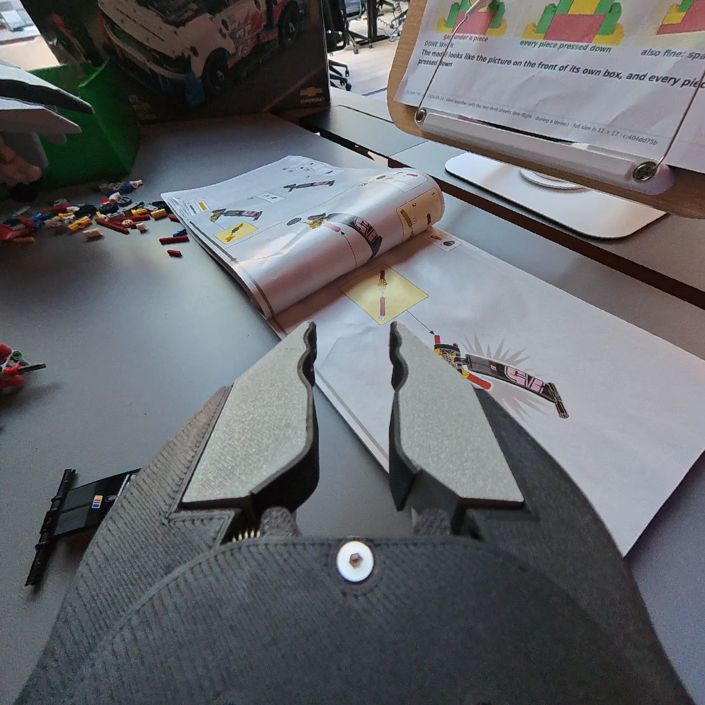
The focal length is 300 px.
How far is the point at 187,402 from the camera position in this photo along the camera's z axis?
0.206m

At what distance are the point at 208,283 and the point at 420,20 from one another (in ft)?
1.063

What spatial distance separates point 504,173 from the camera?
35.9 cm

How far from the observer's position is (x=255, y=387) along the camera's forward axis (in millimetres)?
93

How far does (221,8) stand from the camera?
490 millimetres

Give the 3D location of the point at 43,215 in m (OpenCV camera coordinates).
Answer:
(-0.394, -0.174, 0.389)

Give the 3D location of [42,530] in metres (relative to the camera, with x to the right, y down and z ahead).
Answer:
(-0.161, 0.093, 0.157)

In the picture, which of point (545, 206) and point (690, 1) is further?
point (545, 206)

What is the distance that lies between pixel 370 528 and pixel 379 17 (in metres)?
7.322

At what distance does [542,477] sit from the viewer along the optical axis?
0.221 feet

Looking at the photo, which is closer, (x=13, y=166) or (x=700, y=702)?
(x=700, y=702)

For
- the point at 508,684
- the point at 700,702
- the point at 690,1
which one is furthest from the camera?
the point at 690,1

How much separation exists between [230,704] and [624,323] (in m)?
0.275

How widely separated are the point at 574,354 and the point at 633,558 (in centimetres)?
11.3

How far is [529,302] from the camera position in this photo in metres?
0.230

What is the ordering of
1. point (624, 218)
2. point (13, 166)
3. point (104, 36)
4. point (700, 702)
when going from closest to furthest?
point (700, 702), point (624, 218), point (13, 166), point (104, 36)

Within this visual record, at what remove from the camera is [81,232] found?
364 mm

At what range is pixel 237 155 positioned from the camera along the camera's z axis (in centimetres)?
47.2

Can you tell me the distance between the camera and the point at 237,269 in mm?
226

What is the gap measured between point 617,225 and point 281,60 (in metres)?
0.601

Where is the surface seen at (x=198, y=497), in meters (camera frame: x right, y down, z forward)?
(-0.032, 0.030, 0.063)

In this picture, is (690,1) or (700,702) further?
(690,1)

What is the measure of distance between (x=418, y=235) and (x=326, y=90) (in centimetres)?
48.3
